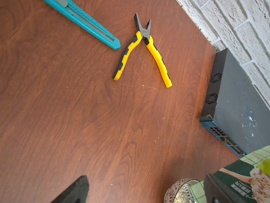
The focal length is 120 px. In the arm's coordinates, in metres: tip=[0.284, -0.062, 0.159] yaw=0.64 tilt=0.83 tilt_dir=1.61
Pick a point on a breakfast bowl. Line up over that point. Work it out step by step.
Breakfast bowl: at (170, 193)
Spot straight below the gripper: (104, 153)
Offset right in the picture ≈ 0.121 m
Offset up in the picture ≈ -0.074 m
Picture right, in the arm's axes = (cos(yaw), sin(yaw)) = (cos(0.64), sin(0.64)) = (0.802, 0.597)
Picture up, in the arm's axes = (-sin(yaw), cos(yaw)) = (-0.597, 0.802)
Move = offset right * picture right + offset up * picture up = 0.121 * (0.802, 0.597) + (-0.074) * (-0.597, 0.802) = (0.141, 0.013) m
New position = tip + move = (0.284, -0.062) + (0.141, 0.013) = (0.425, -0.049) m
Distance to move = sqrt(0.141^2 + 0.013^2) = 0.142 m
Lined up before the move (within 0.02 m)? 0.142 >= 0.02, so no
